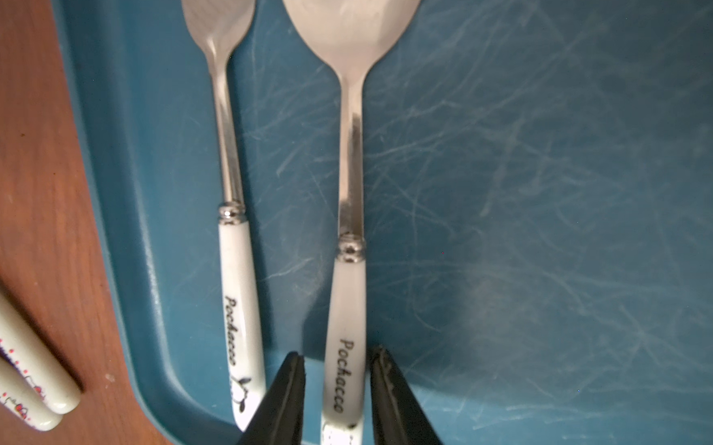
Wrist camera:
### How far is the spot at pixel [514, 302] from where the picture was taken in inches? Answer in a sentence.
I'd say 3.5 inches.

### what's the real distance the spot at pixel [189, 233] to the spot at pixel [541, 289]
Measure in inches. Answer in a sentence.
It's about 4.6 inches.

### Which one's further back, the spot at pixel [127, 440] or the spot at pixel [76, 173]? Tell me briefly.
Farther: the spot at pixel [127, 440]

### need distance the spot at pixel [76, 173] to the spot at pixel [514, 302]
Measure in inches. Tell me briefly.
Approximately 6.3 inches.

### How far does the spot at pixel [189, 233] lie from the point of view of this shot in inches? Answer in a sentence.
The camera is 3.7 inches from the spot at pixel [189, 233].

